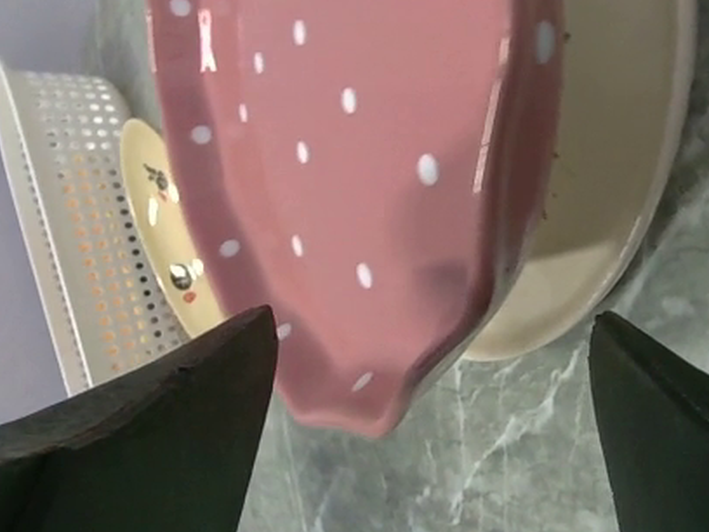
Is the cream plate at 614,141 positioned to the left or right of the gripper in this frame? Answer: right
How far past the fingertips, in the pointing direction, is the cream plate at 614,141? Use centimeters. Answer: 4.3
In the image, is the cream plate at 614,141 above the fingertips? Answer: yes
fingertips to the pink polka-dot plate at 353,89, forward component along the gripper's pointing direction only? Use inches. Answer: 1.9
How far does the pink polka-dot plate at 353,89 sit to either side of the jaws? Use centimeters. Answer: left: 1.9
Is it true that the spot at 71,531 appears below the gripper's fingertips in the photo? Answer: yes
